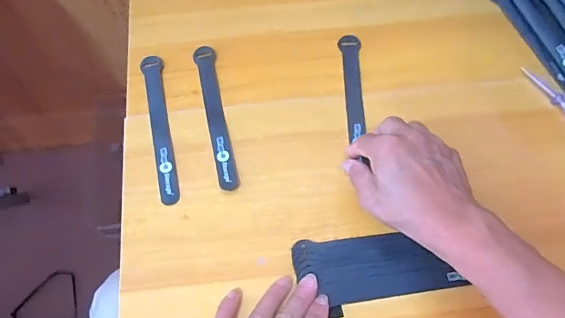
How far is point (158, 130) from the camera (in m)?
0.464
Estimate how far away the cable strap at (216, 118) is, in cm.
47.0
